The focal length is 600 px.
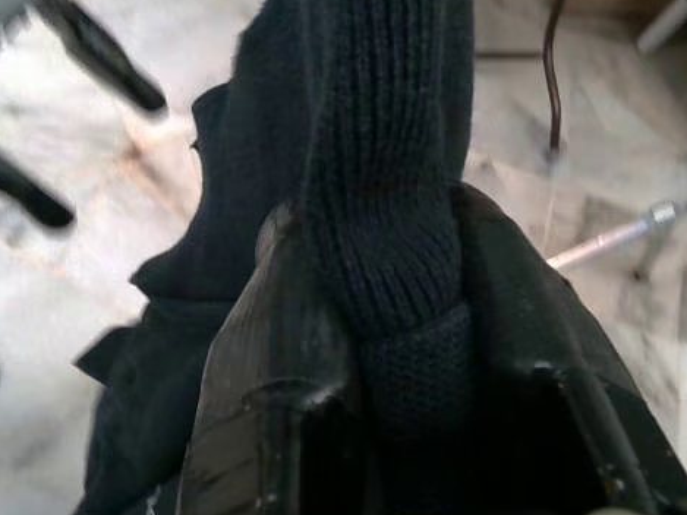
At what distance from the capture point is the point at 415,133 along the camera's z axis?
0.061 m

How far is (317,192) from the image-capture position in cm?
6.4

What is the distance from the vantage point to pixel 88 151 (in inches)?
41.06

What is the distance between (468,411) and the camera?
0.064 m

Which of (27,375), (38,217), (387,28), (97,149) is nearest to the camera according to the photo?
(387,28)

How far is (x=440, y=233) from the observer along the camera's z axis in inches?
2.56

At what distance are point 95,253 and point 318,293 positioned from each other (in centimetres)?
98.7

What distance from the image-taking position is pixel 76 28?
27.8cm

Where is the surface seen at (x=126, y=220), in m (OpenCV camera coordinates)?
(-0.373, -0.065, 1.016)

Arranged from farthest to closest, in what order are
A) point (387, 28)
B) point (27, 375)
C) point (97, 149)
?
point (97, 149) > point (27, 375) > point (387, 28)

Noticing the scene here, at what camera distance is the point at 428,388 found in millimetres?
62

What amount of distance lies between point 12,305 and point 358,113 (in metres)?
0.977

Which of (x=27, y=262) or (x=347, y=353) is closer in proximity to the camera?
(x=347, y=353)

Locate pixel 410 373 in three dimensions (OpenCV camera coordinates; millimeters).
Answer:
(7, 12, 62)

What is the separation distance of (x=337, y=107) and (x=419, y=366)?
0.028m

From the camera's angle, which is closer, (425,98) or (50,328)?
(425,98)

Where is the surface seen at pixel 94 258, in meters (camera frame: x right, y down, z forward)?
(-0.404, 0.000, 0.960)

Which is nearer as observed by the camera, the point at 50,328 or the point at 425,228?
the point at 425,228

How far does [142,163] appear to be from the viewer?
1070 millimetres

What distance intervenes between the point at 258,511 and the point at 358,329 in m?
0.024

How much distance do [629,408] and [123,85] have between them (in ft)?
1.007

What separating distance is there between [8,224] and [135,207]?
197 millimetres

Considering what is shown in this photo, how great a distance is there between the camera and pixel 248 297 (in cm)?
6.7
